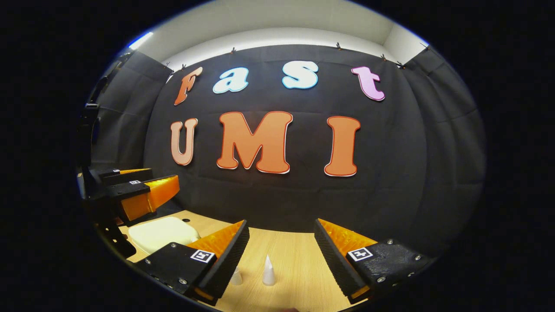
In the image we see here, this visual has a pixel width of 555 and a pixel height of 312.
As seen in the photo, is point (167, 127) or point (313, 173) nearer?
point (313, 173)

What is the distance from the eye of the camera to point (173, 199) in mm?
723

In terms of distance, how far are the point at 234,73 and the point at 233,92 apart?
0.170 metres

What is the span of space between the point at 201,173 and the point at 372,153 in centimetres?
87.4

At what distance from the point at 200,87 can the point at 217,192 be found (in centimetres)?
75.8

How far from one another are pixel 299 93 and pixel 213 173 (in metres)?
0.622

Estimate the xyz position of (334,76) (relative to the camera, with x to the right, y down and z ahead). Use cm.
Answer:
(29.5, -49.5, 56.1)

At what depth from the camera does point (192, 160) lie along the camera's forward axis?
0.676m

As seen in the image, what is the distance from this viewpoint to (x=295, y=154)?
597mm

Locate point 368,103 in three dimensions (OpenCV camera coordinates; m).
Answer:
(0.458, -0.326, 0.544)

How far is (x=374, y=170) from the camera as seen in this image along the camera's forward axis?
55.1 centimetres

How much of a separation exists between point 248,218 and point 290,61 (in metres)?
1.009

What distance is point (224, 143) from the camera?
64.2 centimetres

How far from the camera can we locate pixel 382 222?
54.4 centimetres

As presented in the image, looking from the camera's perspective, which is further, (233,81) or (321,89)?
(233,81)

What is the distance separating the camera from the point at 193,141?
26.29 inches

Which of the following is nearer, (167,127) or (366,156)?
(366,156)

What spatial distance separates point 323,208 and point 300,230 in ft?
0.622

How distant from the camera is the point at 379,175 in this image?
548 millimetres

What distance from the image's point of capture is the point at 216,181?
2.176 feet

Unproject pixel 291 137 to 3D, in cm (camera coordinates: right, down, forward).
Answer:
(5.7, -11.1, 59.6)
